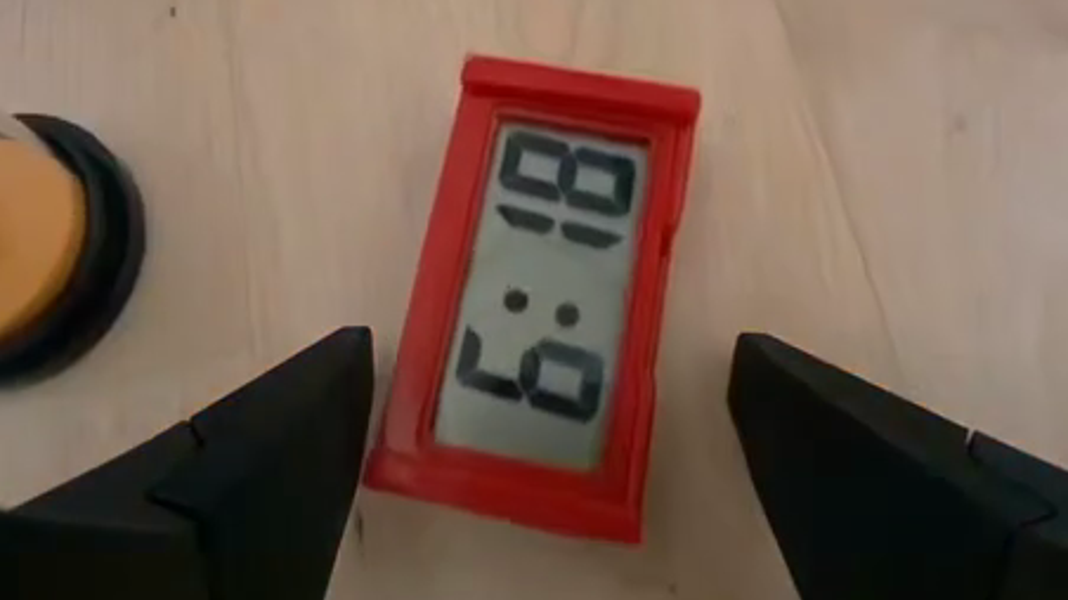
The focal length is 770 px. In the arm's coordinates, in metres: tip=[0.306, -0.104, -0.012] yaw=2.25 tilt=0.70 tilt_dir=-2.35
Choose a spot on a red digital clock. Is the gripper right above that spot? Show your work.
Red digital clock: at (549, 298)
Spot straight below the gripper: (550, 362)
Error right in the image ≈ 0.001 m
Error up in the image ≈ 0.007 m
Image right, in the arm's axes = (cos(yaw), sin(yaw)) = (cos(2.25), sin(2.25)) = (-0.628, 0.778)
Image up, in the arm's axes = (-sin(yaw), cos(yaw)) = (-0.778, -0.628)
Move = error right × image right + error up × image up = 0.001 × (-0.628, 0.778) + 0.007 × (-0.778, -0.628) = (-0.006, -0.004) m
Target = tip + move = (0.306, -0.104) + (-0.006, -0.004) = (0.300, -0.108) m
Distance to move = √((-0.006)² + (-0.004)²) = 0.007 m
Lined up (within 0.02 m)? 0.007 < 0.02, so yes
